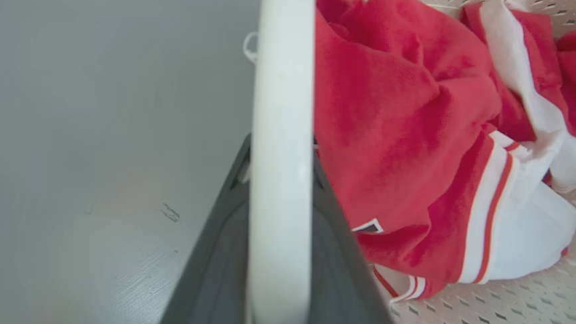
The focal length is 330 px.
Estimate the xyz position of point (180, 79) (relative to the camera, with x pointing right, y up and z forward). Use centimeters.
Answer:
(-12.6, 9.6, 36.5)

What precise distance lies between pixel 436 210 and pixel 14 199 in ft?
1.29

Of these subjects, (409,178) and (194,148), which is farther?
(194,148)

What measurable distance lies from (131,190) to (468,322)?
326 mm

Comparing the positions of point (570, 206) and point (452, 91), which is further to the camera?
point (570, 206)

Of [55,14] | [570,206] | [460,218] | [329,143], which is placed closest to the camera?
[329,143]

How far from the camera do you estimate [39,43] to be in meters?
0.32

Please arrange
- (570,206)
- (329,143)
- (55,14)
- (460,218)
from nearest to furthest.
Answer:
1. (329,143)
2. (460,218)
3. (570,206)
4. (55,14)

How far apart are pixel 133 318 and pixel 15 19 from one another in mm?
356

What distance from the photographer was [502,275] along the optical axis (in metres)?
0.19

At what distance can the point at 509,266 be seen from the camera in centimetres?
18.5

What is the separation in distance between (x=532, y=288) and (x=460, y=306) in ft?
0.15

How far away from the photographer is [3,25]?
1.006 ft

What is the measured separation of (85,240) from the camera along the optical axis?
0.35 meters

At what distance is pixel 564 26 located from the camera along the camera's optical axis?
19.1cm

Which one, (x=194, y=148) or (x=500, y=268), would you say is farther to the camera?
(x=194, y=148)

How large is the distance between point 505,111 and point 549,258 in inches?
3.58

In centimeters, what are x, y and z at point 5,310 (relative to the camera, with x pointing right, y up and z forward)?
(-29.9, -16.0, 33.1)

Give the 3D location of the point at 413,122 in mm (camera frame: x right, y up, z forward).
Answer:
(42, 13, 111)

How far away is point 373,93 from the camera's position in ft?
0.34

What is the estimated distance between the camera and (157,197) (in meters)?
0.37

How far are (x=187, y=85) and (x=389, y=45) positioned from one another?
29.9 cm

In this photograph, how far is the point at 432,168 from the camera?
0.12 metres
